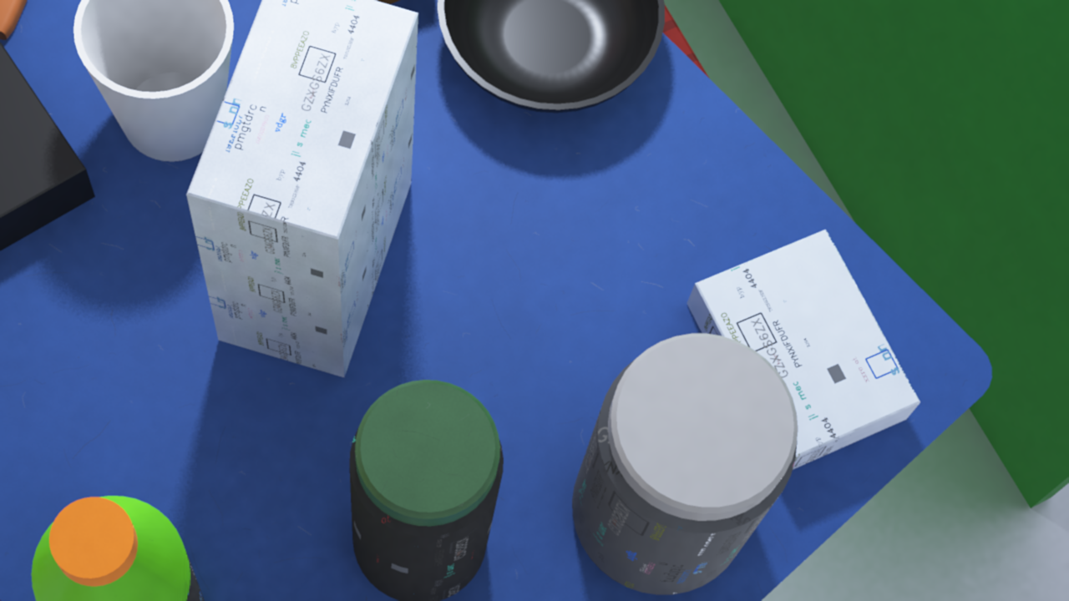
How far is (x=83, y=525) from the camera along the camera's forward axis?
716 mm

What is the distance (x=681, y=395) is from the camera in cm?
78.2

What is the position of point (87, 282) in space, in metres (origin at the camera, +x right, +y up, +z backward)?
(-0.209, 0.008, -0.927)

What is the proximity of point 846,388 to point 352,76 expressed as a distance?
27.7 cm

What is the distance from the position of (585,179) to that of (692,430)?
22.0 cm

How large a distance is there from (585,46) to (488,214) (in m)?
0.103

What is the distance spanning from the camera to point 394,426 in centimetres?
75.9

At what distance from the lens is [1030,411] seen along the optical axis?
1.535m

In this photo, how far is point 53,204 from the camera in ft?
3.022

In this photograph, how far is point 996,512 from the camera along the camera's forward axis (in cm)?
160.8

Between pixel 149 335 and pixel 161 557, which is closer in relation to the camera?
pixel 161 557

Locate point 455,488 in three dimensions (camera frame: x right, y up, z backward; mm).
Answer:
(-30, -71, -752)

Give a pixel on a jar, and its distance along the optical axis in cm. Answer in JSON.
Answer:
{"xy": [423, 489], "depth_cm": 75.1}

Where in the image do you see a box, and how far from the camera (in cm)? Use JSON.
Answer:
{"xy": [811, 341], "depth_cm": 91.4}

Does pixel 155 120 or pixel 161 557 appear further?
pixel 155 120

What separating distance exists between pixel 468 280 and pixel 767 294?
0.463 feet

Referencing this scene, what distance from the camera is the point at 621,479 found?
0.786 metres

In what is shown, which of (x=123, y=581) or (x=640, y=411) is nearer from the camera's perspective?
(x=123, y=581)

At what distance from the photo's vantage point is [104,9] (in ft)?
2.944
